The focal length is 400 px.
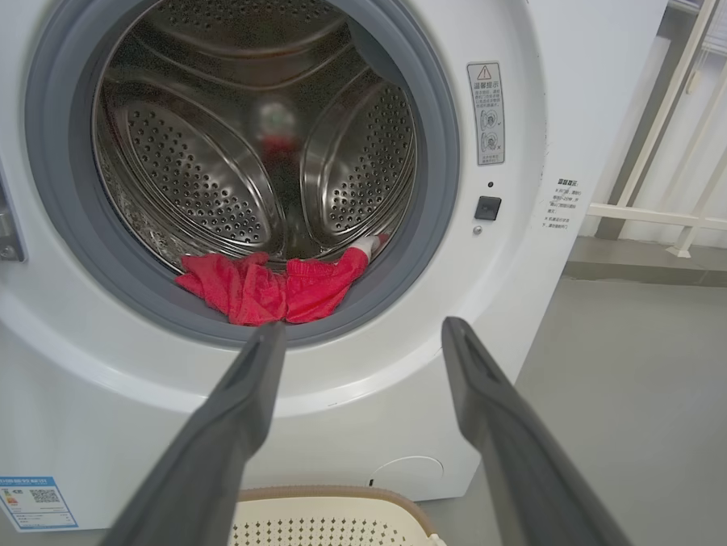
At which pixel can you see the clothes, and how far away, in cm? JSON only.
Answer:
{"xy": [271, 283], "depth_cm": 43.6}

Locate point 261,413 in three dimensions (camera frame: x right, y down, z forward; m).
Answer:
(-0.022, 0.030, 0.083)

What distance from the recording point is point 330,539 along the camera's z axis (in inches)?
18.23

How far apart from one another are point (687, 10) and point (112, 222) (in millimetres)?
1714

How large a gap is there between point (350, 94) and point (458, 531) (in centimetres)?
68.0

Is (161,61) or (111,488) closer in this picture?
(111,488)

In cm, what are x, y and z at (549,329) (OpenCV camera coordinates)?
(52.3, 15.9, 107.7)

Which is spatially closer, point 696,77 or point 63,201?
point 63,201

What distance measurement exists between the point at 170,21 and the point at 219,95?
0.110m

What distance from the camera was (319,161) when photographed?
66.7 cm

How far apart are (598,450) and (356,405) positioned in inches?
22.68

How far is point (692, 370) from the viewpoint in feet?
3.256

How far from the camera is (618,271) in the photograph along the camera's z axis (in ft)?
4.726

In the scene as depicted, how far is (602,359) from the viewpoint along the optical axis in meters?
0.988

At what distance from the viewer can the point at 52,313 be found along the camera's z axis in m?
0.345

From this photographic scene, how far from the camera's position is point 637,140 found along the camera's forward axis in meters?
1.470

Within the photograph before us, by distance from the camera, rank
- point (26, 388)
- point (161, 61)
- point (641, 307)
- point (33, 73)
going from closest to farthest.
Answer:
1. point (33, 73)
2. point (26, 388)
3. point (161, 61)
4. point (641, 307)

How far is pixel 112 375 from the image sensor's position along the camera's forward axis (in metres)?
0.375
